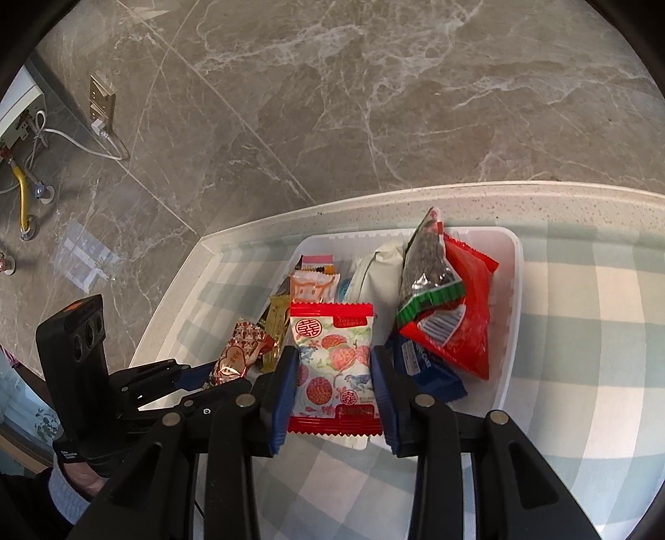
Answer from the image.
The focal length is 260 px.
Question: Find the distance between pixel (417, 420) and the camera. I need it in cm. Return JSON.
Answer: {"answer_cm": 7}

Question: Give me the range from the camera to the marble floor seen at (374, 104). I need it in cm. Return JSON.
Answer: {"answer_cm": 17}

Question: Tell me the distance from the viewpoint to the floral packet seen at (335, 366). I need it in cm. Return JSON.
Answer: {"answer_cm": 11}

Question: Which one's nearer, pixel (169, 203) or pixel (356, 502)? Return JSON.
Answer: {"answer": "pixel (356, 502)"}

Question: Depth estimate for pixel (297, 288), please. I need it in cm. Return JSON.
Answer: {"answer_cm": 23}

